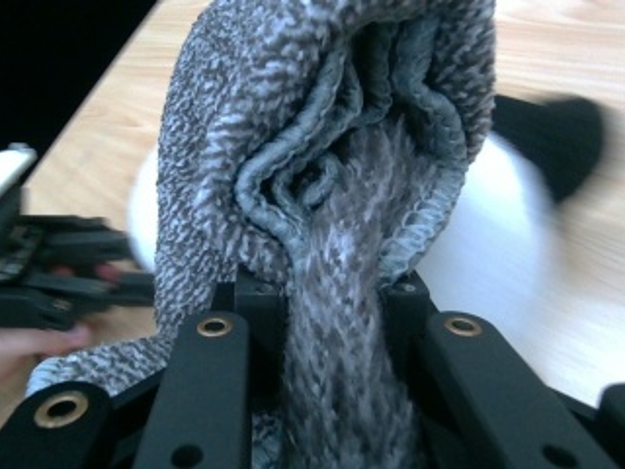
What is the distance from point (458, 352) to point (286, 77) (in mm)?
52

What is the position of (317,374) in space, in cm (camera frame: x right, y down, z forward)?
(0.1, 2.4, 7.3)

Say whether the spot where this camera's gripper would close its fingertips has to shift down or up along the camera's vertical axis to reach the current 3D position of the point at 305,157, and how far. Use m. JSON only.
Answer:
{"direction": "up", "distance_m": 0.021}

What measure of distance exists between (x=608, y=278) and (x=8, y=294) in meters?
0.31

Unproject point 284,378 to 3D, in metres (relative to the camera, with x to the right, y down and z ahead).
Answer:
(-0.005, 0.026, 0.078)

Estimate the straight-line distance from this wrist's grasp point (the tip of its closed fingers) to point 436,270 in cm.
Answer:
15.0

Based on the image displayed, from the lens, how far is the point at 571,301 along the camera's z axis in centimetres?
21.4

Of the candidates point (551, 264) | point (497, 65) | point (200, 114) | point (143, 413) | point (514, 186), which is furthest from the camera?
point (497, 65)

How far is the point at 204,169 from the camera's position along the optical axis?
7.7 centimetres

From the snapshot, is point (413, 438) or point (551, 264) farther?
point (551, 264)

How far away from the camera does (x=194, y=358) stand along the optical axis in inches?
2.49

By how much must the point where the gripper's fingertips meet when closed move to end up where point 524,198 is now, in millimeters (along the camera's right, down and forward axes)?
(117, -26, 131)

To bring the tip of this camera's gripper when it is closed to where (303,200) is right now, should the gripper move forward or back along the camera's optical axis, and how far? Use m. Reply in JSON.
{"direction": "back", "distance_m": 0.028}

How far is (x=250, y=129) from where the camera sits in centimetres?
7.4

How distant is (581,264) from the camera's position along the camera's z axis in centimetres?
21.9

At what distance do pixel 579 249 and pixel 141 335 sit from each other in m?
0.28

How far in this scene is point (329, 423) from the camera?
0.235 ft

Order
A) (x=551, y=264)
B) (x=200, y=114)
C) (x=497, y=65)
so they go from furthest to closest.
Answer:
1. (x=497, y=65)
2. (x=551, y=264)
3. (x=200, y=114)

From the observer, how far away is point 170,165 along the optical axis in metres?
0.09

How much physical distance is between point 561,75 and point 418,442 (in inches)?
10.49

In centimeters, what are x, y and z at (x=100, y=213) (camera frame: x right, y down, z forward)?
(-20.1, -1.9, 38.6)

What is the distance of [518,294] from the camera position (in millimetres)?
224

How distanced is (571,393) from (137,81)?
471 mm

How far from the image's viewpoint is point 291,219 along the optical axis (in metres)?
0.08

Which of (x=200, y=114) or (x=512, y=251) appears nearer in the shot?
(x=200, y=114)

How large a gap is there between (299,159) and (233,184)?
0.045 ft
